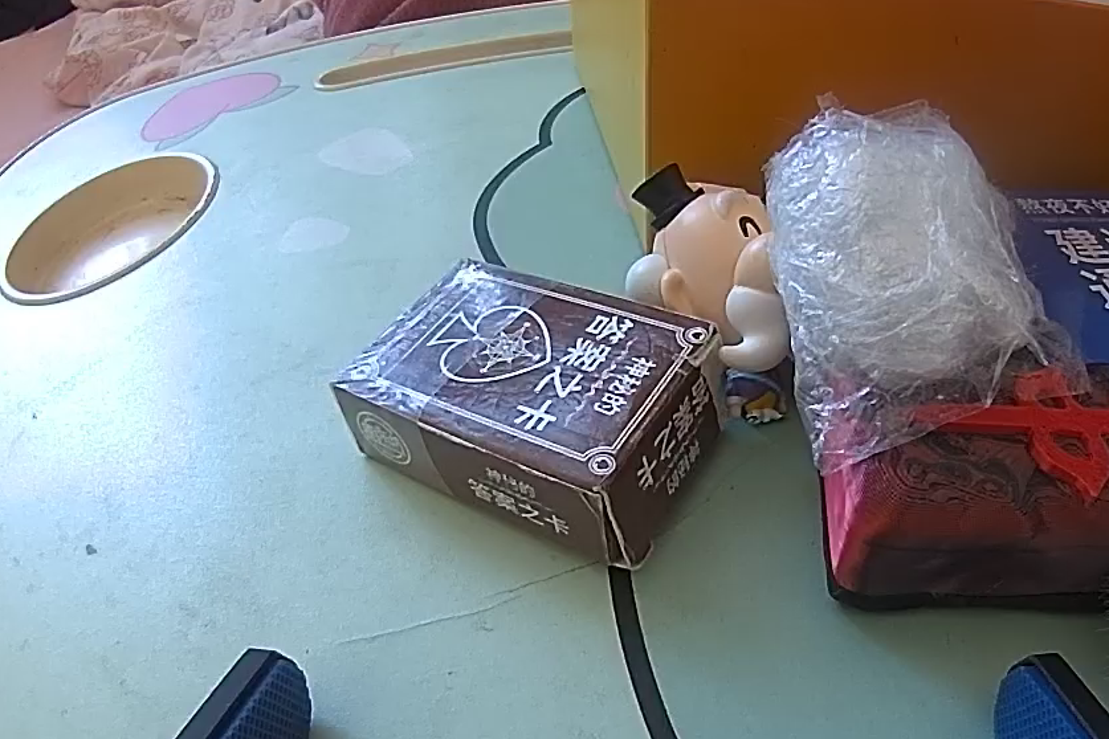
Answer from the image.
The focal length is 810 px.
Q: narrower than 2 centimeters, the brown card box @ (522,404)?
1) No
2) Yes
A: 1
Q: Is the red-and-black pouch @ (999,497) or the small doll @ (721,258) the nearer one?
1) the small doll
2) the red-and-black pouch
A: 2
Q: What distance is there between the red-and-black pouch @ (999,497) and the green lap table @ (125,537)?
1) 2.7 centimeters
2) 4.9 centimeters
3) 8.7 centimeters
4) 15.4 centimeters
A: 4
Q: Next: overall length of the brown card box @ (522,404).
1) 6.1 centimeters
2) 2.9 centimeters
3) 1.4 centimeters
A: 1
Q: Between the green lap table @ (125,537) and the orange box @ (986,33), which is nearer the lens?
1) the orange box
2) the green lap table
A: 2
